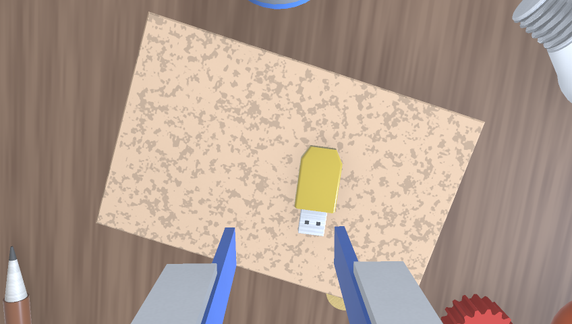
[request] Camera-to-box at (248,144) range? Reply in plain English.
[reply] The distance from the camera to the box at (248,144) is 8 in.
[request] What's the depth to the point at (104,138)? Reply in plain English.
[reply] From the lens, the point at (104,138) is about 10 in away.
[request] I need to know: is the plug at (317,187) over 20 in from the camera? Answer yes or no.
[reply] no
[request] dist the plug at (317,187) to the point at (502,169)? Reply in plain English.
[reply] The plug at (317,187) and the point at (502,169) sit about 5 in from each other.
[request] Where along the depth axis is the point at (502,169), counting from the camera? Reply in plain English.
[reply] The distance from the camera to the point at (502,169) is 10 in.
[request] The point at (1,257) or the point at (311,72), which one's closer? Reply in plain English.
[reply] Comparing the point at (311,72) with the point at (1,257), the nearer to the camera is the point at (311,72).
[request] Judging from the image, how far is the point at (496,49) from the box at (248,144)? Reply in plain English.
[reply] The 3D distance between the point at (496,49) and the box at (248,144) comes to 6 in.
